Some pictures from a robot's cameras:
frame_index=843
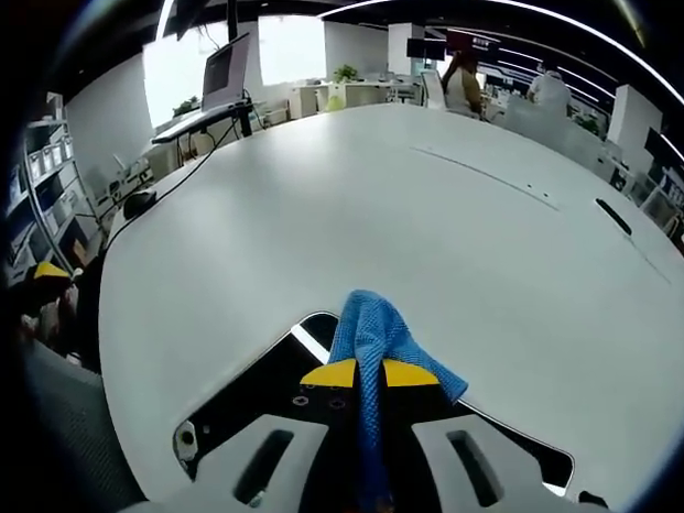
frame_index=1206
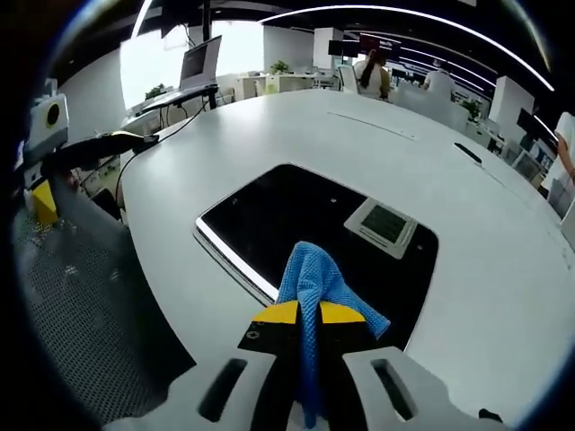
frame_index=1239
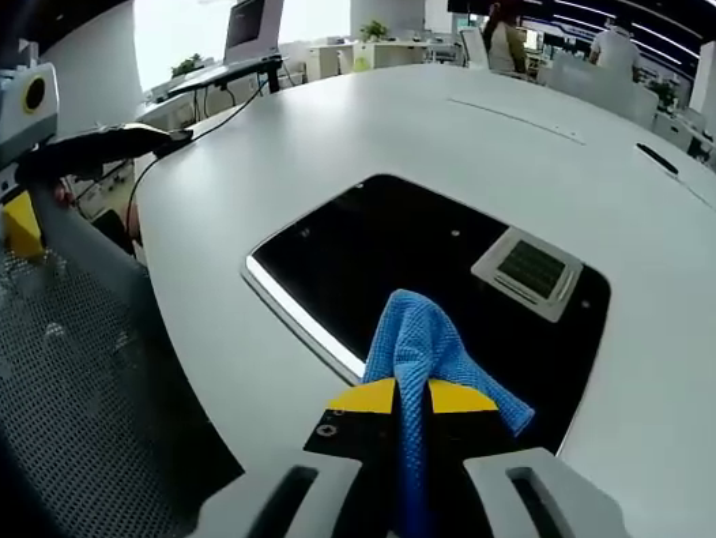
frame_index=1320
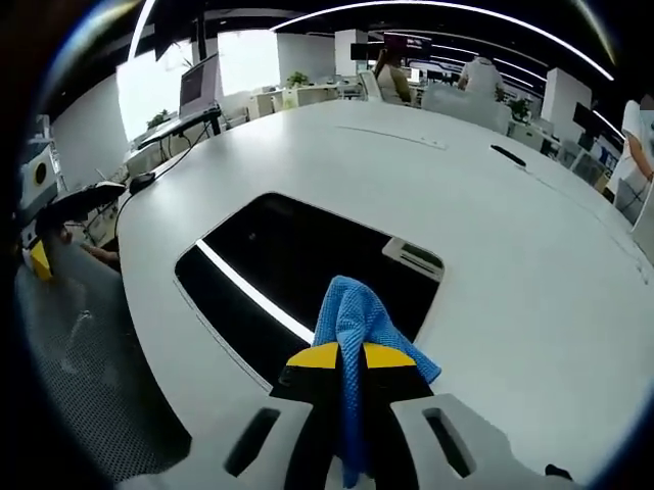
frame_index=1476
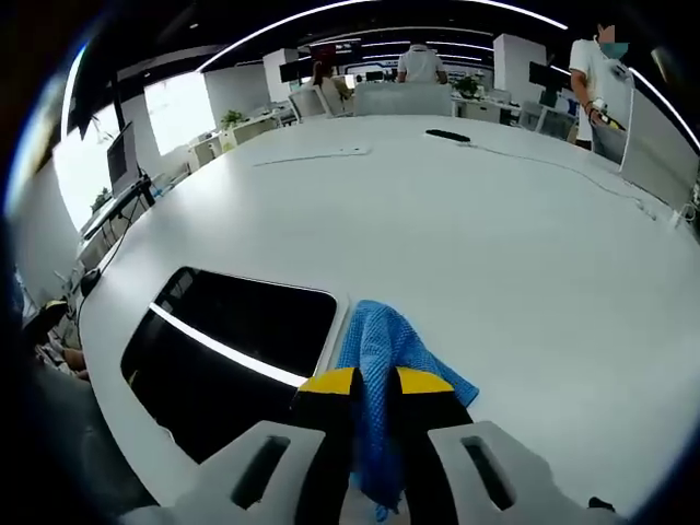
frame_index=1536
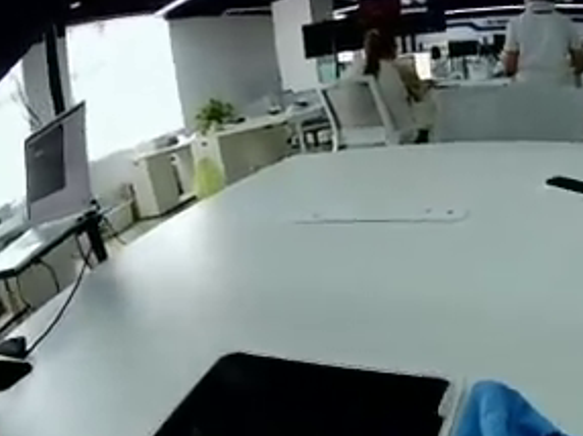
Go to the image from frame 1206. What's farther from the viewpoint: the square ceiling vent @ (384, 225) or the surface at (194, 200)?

the surface at (194, 200)

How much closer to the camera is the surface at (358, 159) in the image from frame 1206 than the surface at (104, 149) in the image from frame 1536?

179.7 inches

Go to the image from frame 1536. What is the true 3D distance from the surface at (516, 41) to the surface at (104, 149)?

175.6 inches

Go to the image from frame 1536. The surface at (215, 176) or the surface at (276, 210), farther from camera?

the surface at (215, 176)

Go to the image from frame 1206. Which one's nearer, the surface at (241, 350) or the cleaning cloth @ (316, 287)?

the surface at (241, 350)

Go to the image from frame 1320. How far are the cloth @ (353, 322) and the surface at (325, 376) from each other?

1.6 inches

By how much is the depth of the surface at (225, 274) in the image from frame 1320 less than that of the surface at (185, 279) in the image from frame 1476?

1.4 inches

